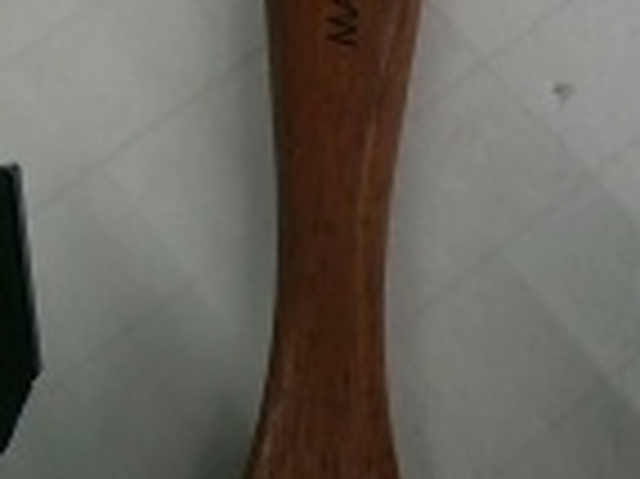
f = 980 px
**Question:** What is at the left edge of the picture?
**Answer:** A dark, straight-edged object, only partly in view

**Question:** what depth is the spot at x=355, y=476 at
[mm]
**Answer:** 86

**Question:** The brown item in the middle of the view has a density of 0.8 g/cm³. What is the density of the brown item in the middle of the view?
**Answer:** 0.8 g/cm³

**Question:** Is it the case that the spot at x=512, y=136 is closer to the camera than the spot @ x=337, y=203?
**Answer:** nope

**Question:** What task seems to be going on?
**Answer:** The camera seems to be held over a brown wooden item, perhaps to pick it up, but the task isn't clear.

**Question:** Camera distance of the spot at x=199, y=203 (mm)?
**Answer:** 120

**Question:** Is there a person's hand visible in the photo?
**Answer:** No, there is no hand visible in the photo.

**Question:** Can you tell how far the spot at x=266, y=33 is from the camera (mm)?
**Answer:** 114

